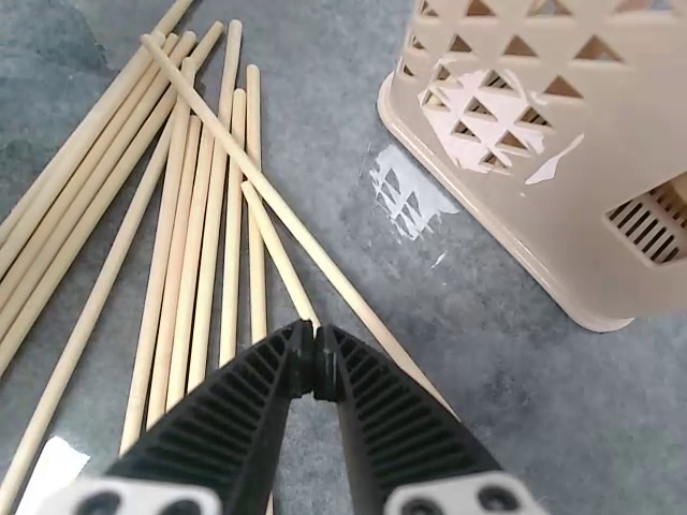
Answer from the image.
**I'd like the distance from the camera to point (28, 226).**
7.2 in

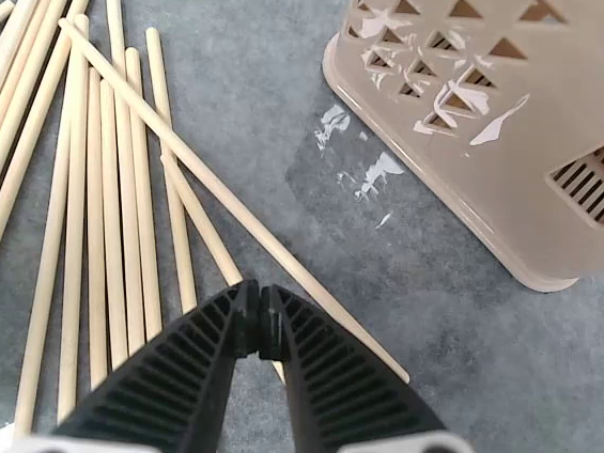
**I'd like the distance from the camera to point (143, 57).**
8.1 in

